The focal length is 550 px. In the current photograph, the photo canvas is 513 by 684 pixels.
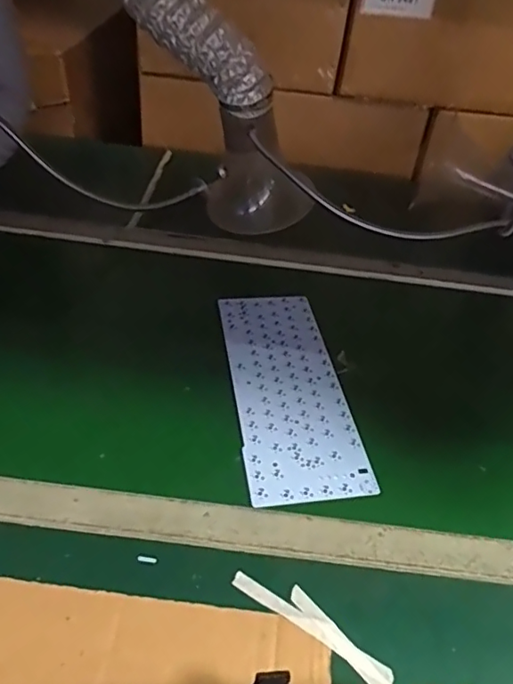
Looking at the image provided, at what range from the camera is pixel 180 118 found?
1.073 m

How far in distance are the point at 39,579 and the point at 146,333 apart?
46.2 cm

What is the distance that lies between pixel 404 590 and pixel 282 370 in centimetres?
26.6

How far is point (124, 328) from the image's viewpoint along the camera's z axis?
2.724ft

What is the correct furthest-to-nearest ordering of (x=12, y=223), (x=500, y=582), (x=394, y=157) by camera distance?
(x=394, y=157) → (x=12, y=223) → (x=500, y=582)

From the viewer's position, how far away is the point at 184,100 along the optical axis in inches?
41.29

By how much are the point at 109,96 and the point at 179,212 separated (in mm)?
310

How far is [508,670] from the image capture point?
40.3 cm

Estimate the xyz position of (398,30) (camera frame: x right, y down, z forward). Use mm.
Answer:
(236, -517, 917)

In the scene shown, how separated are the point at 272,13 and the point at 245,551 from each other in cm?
91.0

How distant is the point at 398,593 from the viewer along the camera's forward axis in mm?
440

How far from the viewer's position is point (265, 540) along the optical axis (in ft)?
1.524

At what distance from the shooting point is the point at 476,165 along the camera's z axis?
95.1 centimetres

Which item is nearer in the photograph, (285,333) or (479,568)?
(479,568)

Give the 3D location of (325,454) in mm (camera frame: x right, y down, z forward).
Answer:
(69, 112, 544)

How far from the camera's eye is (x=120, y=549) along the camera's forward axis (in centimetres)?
44.9

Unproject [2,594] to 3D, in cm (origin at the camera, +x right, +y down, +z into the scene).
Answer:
(-19.0, 18.9, 41.0)

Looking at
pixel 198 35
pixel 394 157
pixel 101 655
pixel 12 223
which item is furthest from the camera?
pixel 394 157

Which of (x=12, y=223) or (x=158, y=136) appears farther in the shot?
(x=158, y=136)

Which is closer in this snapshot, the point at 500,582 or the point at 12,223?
the point at 500,582

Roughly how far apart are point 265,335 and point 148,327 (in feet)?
0.817

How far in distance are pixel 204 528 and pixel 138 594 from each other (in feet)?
0.243

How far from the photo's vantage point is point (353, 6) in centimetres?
88.5
